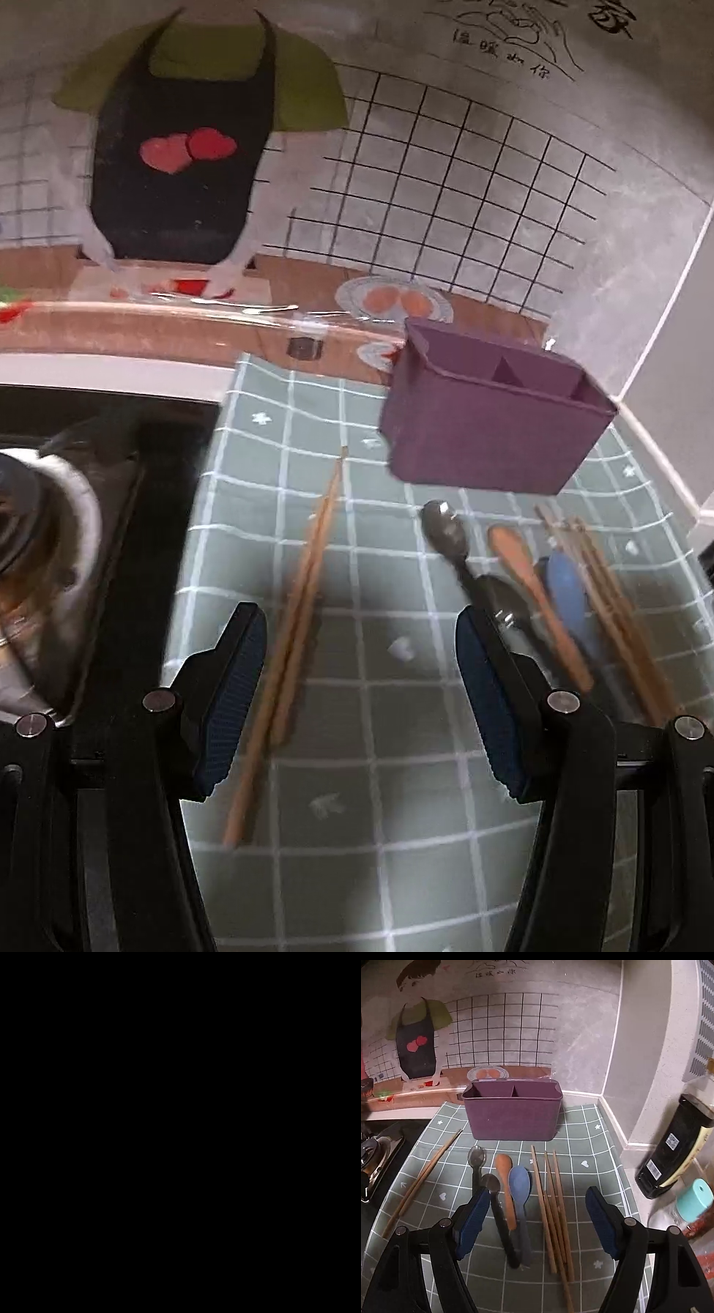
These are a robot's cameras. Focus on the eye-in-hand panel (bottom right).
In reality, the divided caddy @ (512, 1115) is 0.181 m wide.
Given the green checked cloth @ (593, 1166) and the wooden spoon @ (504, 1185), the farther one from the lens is the green checked cloth.
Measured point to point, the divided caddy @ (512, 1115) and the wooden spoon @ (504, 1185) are 0.130 m apart.
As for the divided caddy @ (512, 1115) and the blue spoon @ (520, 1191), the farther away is the divided caddy.
